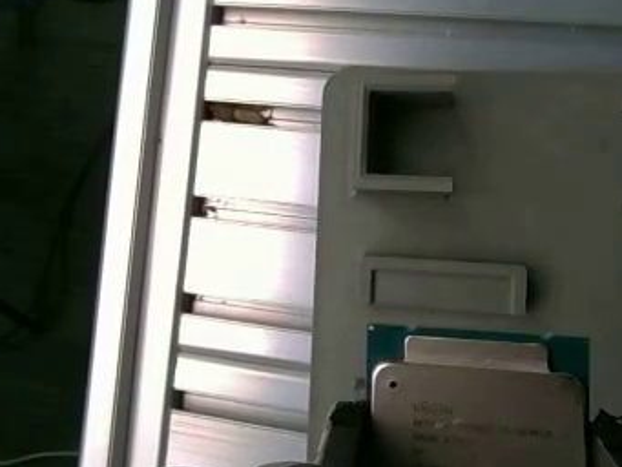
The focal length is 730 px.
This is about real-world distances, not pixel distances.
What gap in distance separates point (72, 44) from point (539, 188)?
0.932m

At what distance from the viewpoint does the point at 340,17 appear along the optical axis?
0.899 feet

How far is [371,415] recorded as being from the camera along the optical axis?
17.3cm

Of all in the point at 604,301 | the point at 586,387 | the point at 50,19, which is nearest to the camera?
the point at 586,387

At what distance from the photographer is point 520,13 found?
0.267 meters

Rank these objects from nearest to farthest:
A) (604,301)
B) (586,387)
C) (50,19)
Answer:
(586,387)
(604,301)
(50,19)

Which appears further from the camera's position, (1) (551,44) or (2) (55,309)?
(2) (55,309)

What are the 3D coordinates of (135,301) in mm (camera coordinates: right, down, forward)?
(-69, 27, 282)

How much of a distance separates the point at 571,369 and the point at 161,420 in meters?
0.163

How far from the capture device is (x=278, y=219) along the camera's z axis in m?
0.278

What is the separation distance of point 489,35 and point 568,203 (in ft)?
0.219

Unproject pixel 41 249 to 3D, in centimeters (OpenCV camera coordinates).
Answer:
(-40.2, 2.4, 104.9)

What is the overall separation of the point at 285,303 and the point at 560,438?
13.1 centimetres

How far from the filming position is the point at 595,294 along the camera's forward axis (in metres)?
0.261

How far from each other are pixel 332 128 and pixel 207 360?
0.101 metres

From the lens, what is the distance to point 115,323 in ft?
0.919

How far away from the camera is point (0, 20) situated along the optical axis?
1.049m

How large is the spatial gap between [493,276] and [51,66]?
3.107 feet

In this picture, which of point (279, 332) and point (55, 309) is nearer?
point (279, 332)

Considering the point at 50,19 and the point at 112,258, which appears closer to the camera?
the point at 112,258

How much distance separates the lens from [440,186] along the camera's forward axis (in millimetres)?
238

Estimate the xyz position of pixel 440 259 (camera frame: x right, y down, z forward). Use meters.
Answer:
(0.045, 0.009, 0.261)

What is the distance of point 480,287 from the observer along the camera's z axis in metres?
0.255
